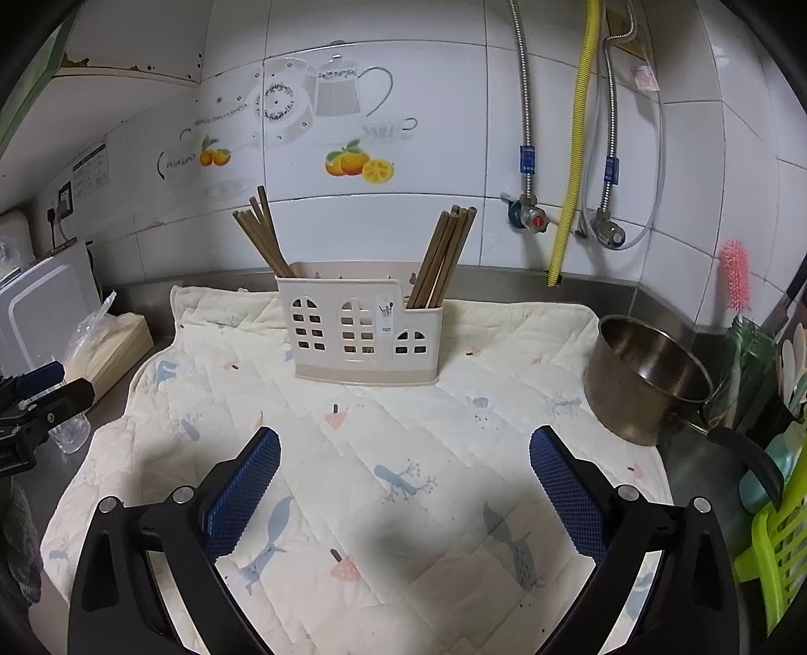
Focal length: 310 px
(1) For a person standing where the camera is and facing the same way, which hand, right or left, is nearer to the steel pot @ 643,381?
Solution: right
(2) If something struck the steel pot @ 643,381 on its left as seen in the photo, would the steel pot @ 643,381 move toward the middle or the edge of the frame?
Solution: the edge
